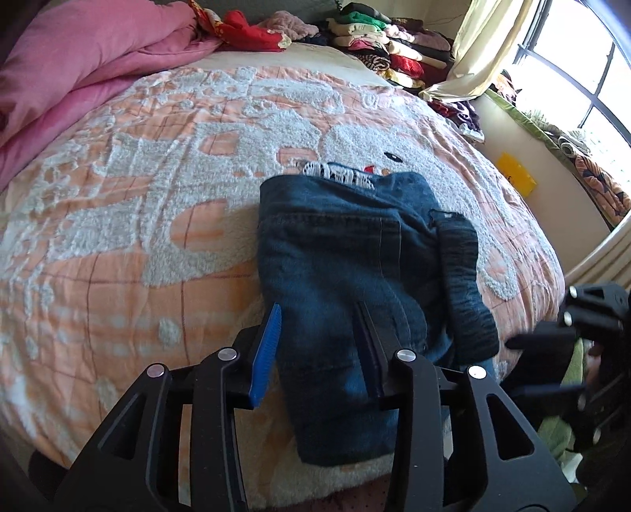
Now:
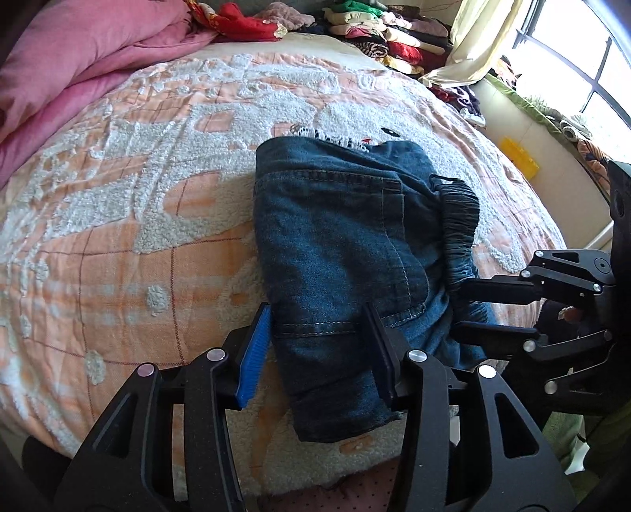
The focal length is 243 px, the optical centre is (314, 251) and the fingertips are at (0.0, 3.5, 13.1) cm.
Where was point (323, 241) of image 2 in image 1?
[323, 285]
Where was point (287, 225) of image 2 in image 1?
[289, 270]
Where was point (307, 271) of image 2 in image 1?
[308, 314]
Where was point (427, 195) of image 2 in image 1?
[425, 232]
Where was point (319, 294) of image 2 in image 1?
[319, 334]
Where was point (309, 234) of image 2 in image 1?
[309, 278]
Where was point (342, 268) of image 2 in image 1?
[340, 309]
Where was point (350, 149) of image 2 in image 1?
[352, 186]
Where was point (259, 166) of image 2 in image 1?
[262, 208]
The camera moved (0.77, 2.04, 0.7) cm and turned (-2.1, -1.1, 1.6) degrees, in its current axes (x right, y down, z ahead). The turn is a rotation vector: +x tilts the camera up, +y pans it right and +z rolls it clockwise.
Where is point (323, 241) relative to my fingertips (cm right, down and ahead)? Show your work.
Same point in image 1: (323, 285)
Lens distortion: small
Corrected for the turn = (323, 285) rotated by (2.1, 1.1, -1.6) degrees = (328, 276)
Disparity in y = 276 − 241 = 35 px
Pixels from centre = 276 − 251 = 25 px
Depth = (focal length × move down − pixels from centre × move ahead) / disparity = (243 × 2.04 − 25 × 0.7) / 35 = (495.72 − 17.5) / 35 = 478.22 / 35 = 13.7 cm
Right of the camera = (x − centre x) × depth / focal length = (323 − 314) × 13.7 / 243 = 0.5 cm
Down from the camera = (y − centre y) × depth / focal length = (241 − 251) × 13.7 / 243 = -0.6 cm
From the fingertips = (right, down, depth) − fingertips = (0.5, -0.6, 13.7) − (0.0, 3.5, 13.1) = (0.5, -4.1, 0.6) cm
Is that point where the fingertips would close? no
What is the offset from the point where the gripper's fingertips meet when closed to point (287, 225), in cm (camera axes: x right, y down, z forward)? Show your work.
Same point in image 1: (289, 270)
Lens distortion: small
Corrected for the turn = (289, 270) rotated by (2.1, 1.1, -1.6) degrees = (294, 262)
Disparity in y = 262 − 225 = 37 px
Pixels from centre = 262 − 251 = 11 px
Depth = (focal length × move down − pixels from centre × move ahead) / disparity = (243 × 2.04 − 11 × 0.7) / 37 = (495.72 − 7.7) / 37 = 488.02 / 37 = 13.2 cm
Right of the camera = (x − centre x) × depth / focal length = (287 − 314) × 13.2 / 243 = -1.5 cm
Down from the camera = (y − centre y) × depth / focal length = (225 − 251) × 13.2 / 243 = -1.4 cm
From the fingertips = (right, down, depth) − fingertips = (-1.5, -1.4, 13.2) − (0.0, 3.5, 13.1) = (-1.5, -4.9, 0.1) cm
Is that point where the fingertips would close? no
